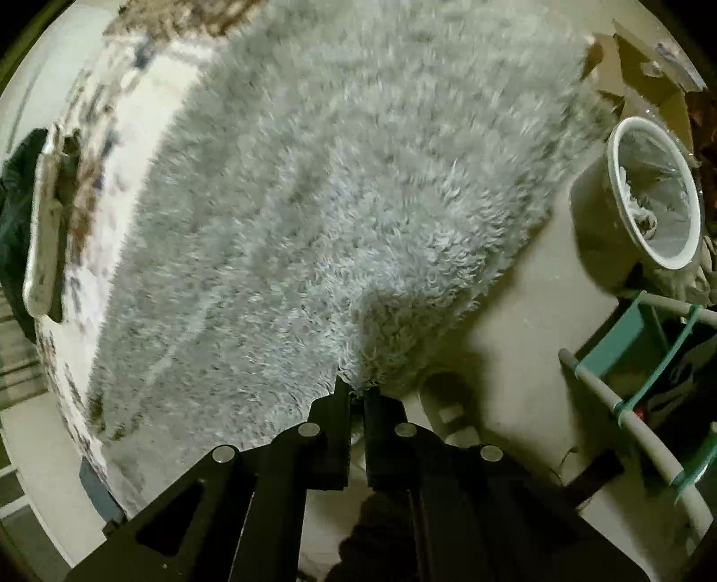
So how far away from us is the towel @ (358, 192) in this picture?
approximately 0.124 m
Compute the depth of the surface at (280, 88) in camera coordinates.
approximately 0.124 m
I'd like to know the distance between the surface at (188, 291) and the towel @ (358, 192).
approximately 0.124 m
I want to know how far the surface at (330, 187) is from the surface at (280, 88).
approximately 0.080 m
